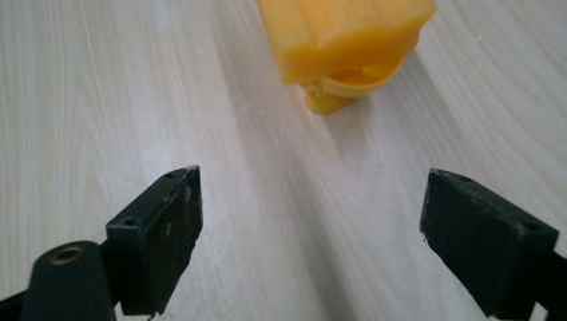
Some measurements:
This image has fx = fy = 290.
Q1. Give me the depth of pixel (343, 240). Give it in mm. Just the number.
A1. 178

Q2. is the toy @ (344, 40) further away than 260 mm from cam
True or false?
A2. False.

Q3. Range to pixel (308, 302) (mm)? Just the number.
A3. 169

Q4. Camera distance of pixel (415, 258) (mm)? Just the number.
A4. 172

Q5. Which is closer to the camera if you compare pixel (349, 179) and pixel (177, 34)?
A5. pixel (349, 179)

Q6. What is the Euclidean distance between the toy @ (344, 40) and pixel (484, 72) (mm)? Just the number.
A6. 147

